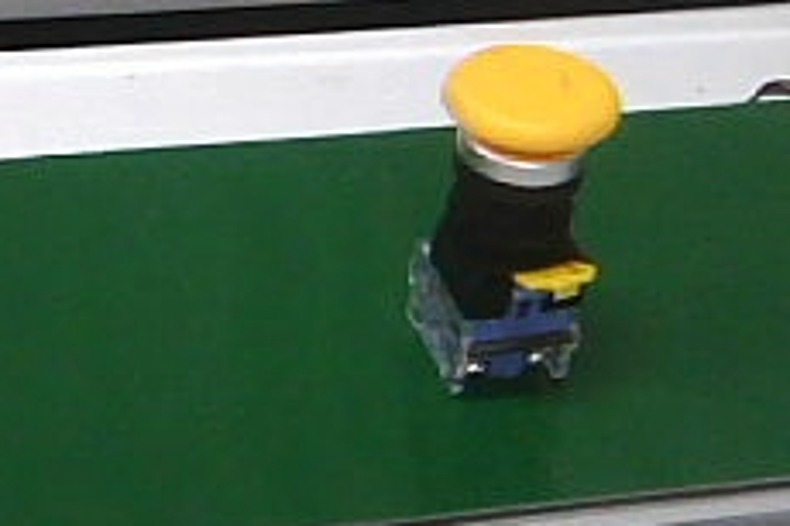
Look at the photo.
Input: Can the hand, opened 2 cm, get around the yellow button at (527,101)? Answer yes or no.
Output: No
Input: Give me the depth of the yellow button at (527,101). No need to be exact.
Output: 35 cm
